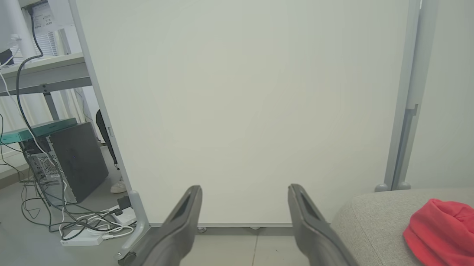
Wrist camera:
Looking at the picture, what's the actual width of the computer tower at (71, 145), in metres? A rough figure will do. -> 0.45 metres.
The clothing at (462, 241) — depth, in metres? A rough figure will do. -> 0.23 metres.
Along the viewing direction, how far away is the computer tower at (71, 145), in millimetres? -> 1323 millimetres.
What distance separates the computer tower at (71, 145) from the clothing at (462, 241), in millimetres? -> 1721 millimetres.
